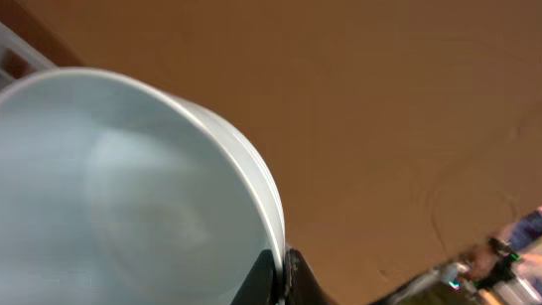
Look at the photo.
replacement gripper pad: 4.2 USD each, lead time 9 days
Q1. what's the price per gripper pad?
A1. Each gripper pad is 4.2 USD.

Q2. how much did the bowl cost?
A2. I can't tell what it cost from a photo.

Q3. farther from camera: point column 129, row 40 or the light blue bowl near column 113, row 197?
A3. The more distant is point column 129, row 40.

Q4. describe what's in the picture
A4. A tilted wrist-camera view shows a large pale dish at the left with dark gripper tips at its rim, a plain brown surface behind it, and some blurry clutter at the lower right.

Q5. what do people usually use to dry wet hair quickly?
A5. A hair dryer

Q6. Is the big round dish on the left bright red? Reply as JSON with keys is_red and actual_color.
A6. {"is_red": false, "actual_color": "pale blue-grey"}

